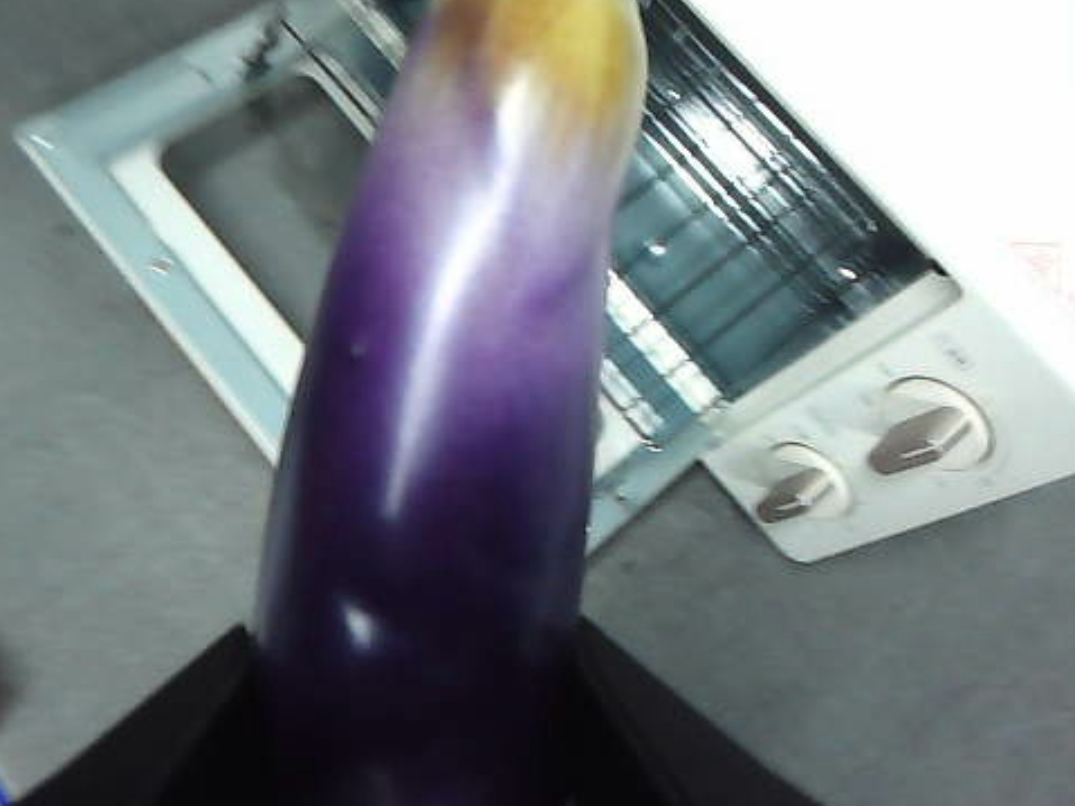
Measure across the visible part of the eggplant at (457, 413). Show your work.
Real size: about 3.0 cm
Endpoints: (292, 401), (594, 424)
Size in pixels = sqrt((594 - 292)^2 + (424 - 401)^2) = 303 px
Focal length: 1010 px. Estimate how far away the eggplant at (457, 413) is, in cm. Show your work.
Distance from the camera = focal length * real size / size in pixels = 1010 * 3.0 / 303 = 10.0 cm
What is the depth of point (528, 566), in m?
0.095
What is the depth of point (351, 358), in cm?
9.5
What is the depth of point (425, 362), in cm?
9.2
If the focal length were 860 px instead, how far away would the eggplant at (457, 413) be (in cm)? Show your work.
Distance from the camera = focal length * real size / size in pixels = 860 * 3.0 / 303 = 8.5 cm
